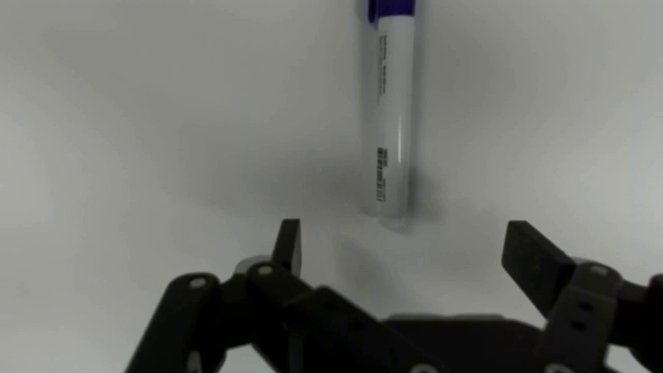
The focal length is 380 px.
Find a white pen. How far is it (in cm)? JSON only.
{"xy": [394, 127], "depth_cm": 17.2}
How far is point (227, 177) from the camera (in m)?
0.192
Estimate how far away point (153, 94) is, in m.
0.181
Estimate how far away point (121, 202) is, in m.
0.196
